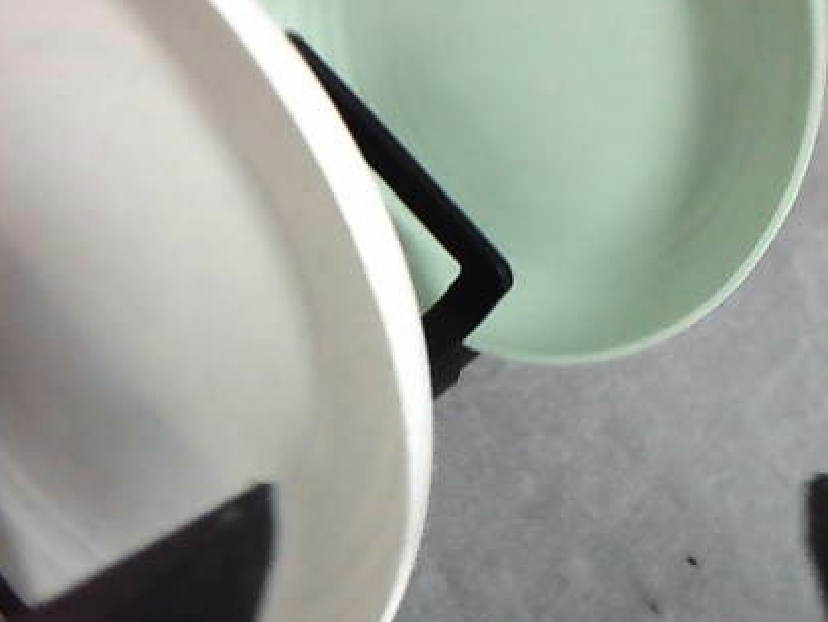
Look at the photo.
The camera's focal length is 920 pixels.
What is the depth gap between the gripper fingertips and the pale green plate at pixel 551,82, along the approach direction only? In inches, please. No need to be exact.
approximately 8 inches
